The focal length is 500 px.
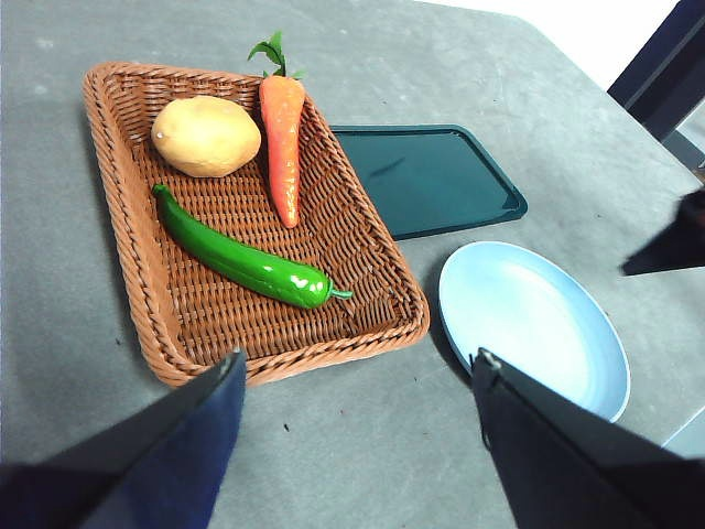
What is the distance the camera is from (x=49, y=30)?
19.21 inches

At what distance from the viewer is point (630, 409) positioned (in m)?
0.473

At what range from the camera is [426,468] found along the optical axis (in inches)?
13.97

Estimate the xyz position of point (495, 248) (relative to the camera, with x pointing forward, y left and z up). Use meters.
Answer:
(0.524, -0.140, 0.018)

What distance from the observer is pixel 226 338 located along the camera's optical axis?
0.344m

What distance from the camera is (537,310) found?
20.03 inches

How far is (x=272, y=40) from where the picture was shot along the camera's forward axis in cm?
44.9

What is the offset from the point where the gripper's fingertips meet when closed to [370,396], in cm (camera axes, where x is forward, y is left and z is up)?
(24.0, -0.7, -7.1)

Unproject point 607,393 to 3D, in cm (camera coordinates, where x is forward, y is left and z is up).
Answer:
(46.4, -22.7, -11.9)

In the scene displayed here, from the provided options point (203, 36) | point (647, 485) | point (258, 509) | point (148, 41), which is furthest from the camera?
point (203, 36)

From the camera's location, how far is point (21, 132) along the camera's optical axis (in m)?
0.401

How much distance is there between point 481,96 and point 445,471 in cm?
59.7

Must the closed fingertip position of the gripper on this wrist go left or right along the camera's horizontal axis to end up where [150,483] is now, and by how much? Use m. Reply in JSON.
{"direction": "left", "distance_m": 0.034}

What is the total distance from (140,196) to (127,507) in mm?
329

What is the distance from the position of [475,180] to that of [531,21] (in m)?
0.697

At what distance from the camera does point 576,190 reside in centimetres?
70.3

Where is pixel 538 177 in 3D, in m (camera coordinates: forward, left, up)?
(0.681, -0.240, 0.119)

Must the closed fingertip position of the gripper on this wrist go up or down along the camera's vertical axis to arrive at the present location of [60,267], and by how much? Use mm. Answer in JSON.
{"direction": "up", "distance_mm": 26}

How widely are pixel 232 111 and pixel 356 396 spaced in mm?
247

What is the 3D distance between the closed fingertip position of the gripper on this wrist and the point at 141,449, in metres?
0.062

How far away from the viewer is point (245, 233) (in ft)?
1.340

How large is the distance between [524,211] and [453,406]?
0.981 ft

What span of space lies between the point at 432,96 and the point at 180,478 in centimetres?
69.3

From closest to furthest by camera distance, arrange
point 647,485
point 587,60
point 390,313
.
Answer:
point 647,485
point 390,313
point 587,60

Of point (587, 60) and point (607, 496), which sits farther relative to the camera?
point (587, 60)

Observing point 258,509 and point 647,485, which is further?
point 258,509

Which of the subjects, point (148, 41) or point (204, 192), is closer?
point (204, 192)
